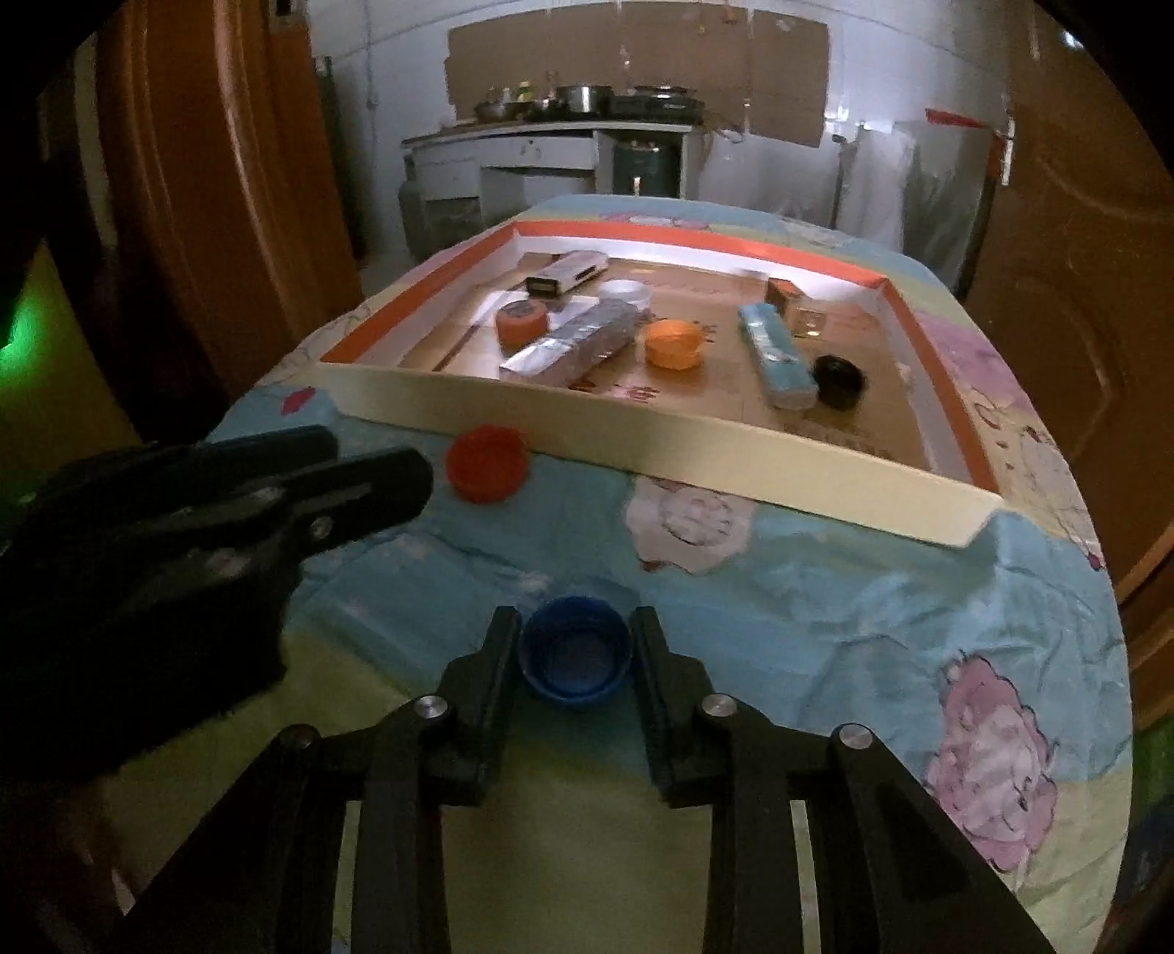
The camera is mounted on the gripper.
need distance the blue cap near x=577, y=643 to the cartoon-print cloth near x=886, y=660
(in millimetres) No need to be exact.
~99 millimetres
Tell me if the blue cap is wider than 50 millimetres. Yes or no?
No
